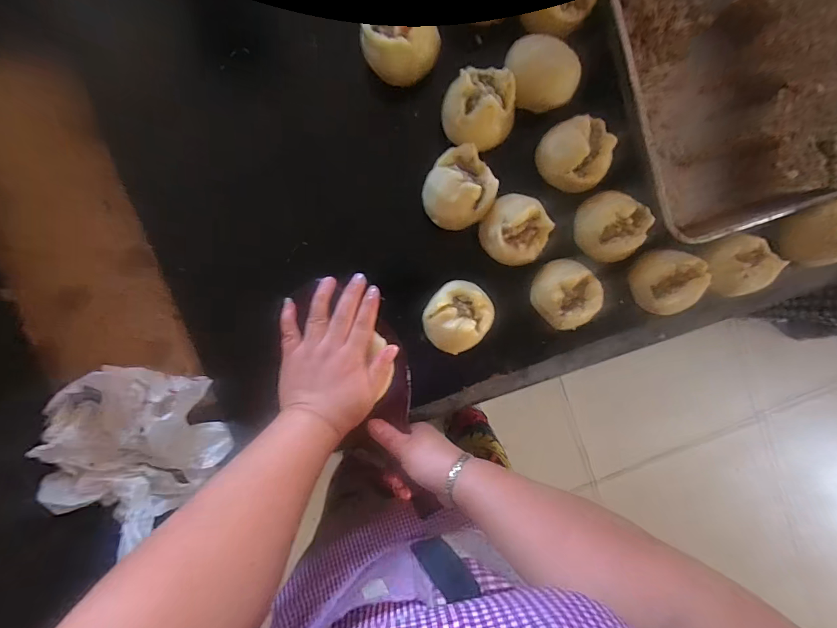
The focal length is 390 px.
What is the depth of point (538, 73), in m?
0.392
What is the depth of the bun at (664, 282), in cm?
44.3
